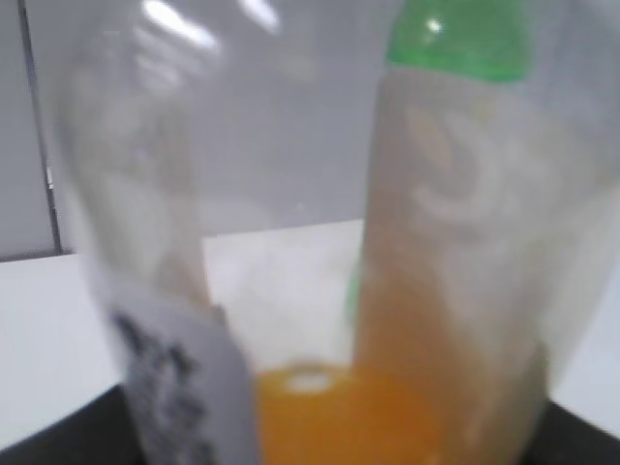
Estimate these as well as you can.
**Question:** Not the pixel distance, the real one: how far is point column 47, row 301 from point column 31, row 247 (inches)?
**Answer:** 2.3

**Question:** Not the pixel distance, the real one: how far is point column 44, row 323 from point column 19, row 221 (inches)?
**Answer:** 3.3

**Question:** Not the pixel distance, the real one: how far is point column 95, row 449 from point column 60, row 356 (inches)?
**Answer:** 7.7

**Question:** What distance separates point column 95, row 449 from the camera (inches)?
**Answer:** 2.5

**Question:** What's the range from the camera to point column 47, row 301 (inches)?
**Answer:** 10.5

